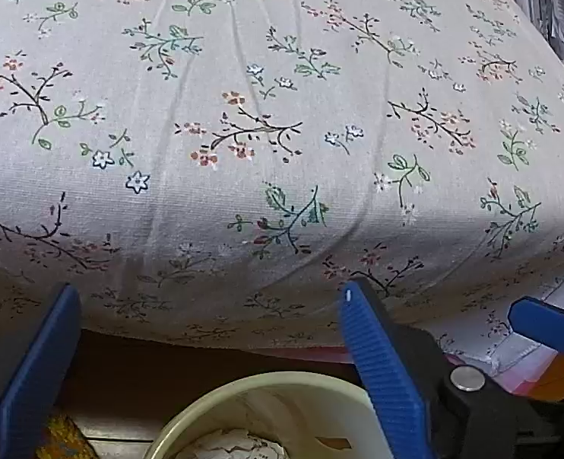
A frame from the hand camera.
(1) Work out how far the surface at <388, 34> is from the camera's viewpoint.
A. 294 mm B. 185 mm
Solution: A
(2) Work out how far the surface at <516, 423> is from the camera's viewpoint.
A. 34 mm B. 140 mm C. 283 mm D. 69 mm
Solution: D
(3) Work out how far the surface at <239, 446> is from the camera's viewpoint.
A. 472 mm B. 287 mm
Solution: A
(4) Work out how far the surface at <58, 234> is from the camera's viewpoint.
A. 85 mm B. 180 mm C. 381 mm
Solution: B
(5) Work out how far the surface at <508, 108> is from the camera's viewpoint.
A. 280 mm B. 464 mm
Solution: A
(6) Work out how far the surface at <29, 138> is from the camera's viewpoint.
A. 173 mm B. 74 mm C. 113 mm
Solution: A
